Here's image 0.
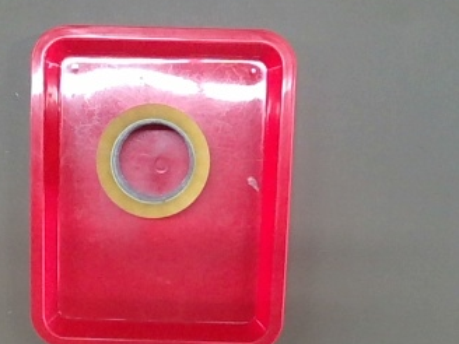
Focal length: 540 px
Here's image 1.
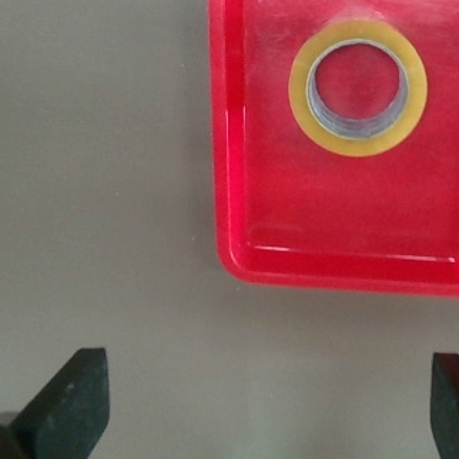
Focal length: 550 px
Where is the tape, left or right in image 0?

left

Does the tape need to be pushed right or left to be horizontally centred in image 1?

left

